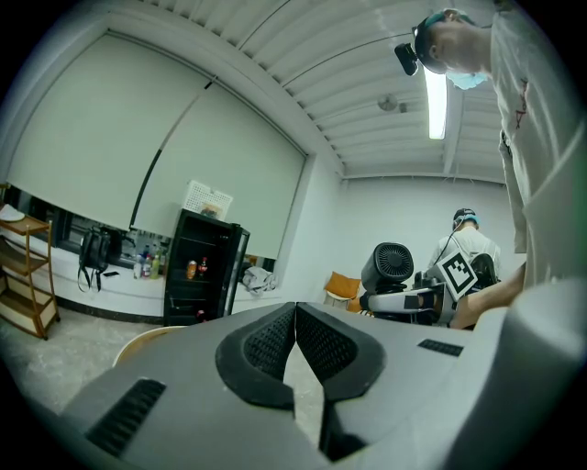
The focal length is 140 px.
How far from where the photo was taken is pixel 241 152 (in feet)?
4.705

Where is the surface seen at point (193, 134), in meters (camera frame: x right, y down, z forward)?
(-1.018, -0.982, 1.017)

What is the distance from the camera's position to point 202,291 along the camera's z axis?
100.5cm

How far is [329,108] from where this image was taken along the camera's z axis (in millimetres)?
1542

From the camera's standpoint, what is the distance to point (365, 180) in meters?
2.594

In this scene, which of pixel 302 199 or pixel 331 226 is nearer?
pixel 302 199

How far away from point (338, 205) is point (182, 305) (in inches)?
115.13

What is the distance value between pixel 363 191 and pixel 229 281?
2.741m

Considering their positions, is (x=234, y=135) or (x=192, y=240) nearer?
(x=192, y=240)

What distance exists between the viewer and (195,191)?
80.9cm

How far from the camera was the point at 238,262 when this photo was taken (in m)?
1.222

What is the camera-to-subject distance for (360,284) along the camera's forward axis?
2.110 meters

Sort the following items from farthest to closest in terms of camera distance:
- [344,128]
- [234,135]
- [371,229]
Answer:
[371,229], [344,128], [234,135]

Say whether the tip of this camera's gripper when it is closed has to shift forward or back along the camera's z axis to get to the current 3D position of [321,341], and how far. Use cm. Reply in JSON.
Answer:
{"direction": "back", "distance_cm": 3.7}

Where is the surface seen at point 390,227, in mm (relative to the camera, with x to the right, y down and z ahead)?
(1613, -100, 2115)

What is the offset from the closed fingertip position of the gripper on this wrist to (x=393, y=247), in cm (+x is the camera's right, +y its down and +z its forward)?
(15.5, -2.9, 9.6)

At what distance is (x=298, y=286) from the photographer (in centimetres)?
214.6

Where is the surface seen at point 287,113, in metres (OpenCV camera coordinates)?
(-0.118, -1.608, 1.516)

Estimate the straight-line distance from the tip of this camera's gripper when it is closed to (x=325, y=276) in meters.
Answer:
2.651

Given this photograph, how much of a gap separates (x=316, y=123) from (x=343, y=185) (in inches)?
56.01

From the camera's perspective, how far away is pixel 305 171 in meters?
2.176

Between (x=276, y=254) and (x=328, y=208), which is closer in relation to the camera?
(x=276, y=254)

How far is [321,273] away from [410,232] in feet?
5.664

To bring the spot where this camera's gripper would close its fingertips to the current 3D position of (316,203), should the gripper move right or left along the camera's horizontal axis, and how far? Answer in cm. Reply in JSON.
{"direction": "right", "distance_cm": 33.6}

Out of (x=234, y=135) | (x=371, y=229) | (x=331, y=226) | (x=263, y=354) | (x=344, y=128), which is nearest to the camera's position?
(x=263, y=354)

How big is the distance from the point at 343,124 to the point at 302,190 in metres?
1.236

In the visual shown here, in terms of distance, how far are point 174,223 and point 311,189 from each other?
6.075 ft
